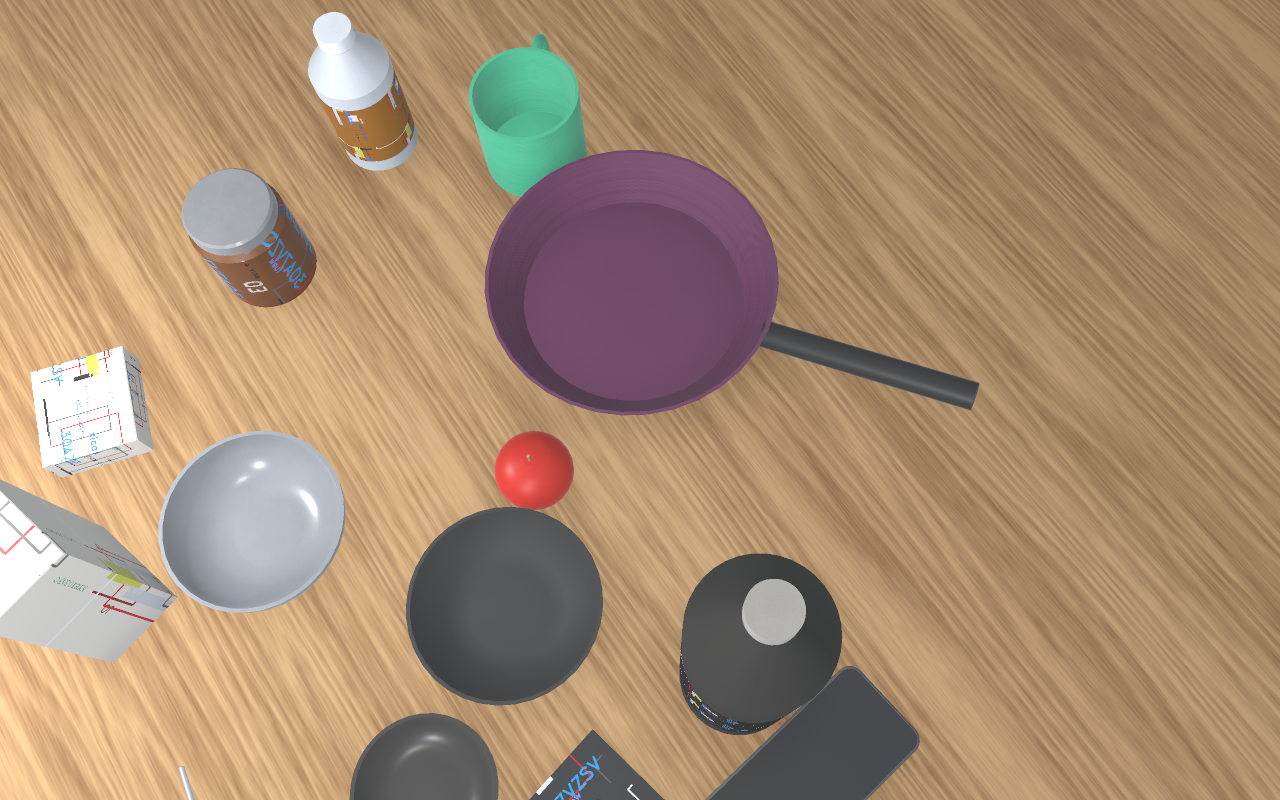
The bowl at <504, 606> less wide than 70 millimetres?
No.
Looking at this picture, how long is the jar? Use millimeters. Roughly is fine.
Probably 121 millimetres.
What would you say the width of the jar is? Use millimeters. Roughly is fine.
75 millimetres or so.
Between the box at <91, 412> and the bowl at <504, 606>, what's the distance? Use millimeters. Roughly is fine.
About 370 millimetres apart.
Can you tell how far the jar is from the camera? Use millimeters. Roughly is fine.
The camera is 831 millimetres from the jar.
